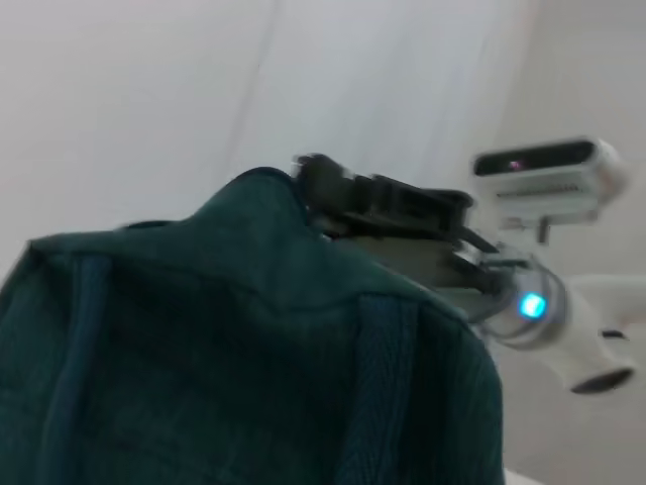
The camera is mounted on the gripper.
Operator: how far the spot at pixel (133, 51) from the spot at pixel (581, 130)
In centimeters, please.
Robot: About 134.5cm
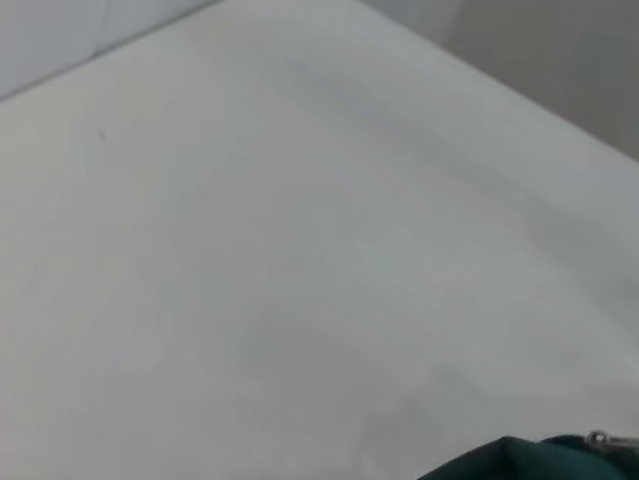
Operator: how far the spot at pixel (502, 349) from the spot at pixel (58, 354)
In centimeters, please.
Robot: About 23.6cm
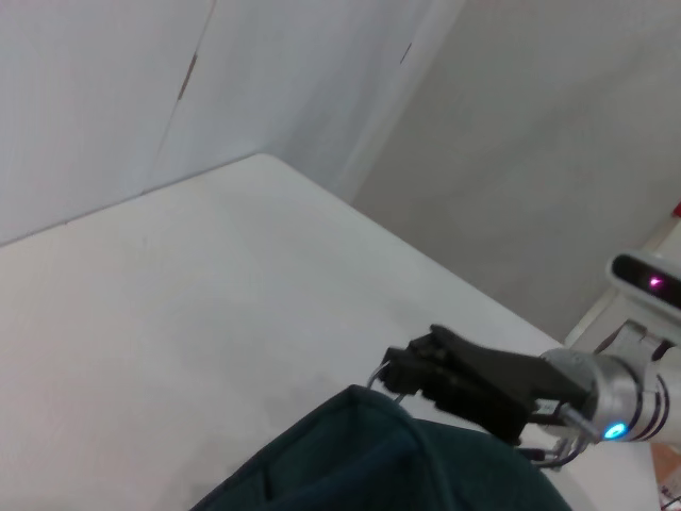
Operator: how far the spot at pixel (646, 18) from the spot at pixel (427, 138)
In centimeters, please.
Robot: About 52.9cm
